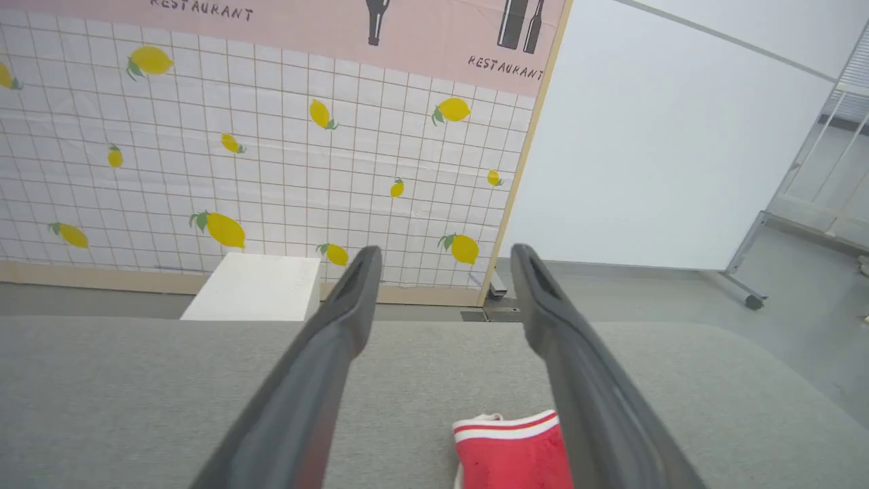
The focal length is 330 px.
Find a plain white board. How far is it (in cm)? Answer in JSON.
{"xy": [677, 116], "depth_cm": 103.1}
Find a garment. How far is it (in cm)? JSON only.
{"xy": [511, 449], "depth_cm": 23.8}
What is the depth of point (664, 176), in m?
1.14
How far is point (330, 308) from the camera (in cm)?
8.3
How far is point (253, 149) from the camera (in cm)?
70.1
